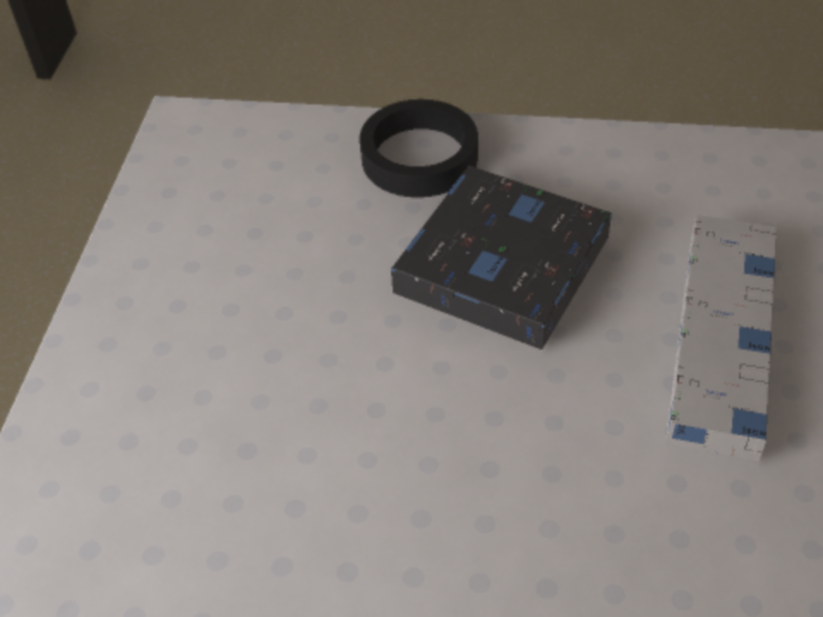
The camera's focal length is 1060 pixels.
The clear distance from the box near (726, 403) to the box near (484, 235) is 6.3 cm.
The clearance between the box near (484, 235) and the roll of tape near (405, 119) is 0.9 cm.
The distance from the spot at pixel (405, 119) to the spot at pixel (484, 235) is 17.2 cm.
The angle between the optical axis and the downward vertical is 41°.
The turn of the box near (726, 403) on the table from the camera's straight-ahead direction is 18°.
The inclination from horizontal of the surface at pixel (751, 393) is 0°.
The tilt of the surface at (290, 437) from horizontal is 0°.
